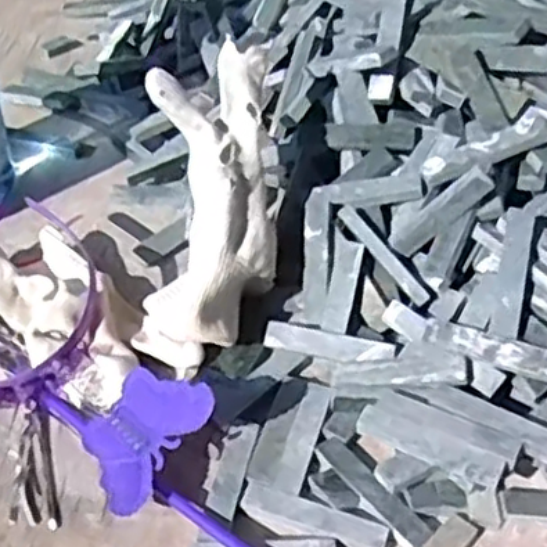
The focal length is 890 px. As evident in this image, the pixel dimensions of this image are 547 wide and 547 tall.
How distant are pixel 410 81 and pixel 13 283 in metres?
0.23

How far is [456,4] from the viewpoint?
0.47 meters

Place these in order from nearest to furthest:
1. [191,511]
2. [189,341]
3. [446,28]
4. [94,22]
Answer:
[191,511], [189,341], [446,28], [94,22]

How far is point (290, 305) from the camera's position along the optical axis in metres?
0.46

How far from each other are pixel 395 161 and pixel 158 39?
266 mm

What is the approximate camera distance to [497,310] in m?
0.41

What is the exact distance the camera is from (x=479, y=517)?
38.1 centimetres

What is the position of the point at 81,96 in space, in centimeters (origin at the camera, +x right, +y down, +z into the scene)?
(-13.2, -12.2, 60.6)

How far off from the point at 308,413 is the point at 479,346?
83 mm

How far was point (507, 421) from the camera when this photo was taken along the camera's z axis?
1.274 ft

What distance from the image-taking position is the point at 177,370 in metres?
0.43

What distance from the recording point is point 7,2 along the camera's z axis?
0.74m

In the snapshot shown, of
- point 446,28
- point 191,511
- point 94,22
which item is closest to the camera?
point 191,511

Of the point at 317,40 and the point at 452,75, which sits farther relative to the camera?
the point at 317,40

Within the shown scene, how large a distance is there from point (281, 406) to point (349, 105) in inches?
6.56

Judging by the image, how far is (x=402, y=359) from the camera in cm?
41.8

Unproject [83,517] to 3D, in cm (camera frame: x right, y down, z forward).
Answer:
(-8.2, 10.6, 37.8)

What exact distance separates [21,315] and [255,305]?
119mm

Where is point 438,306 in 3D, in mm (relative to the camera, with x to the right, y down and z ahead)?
(79, 16, 437)

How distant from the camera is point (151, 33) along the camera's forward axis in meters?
0.66

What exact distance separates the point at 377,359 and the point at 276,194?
0.439 feet

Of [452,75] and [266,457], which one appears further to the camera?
[452,75]

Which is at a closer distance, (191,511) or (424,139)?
(191,511)
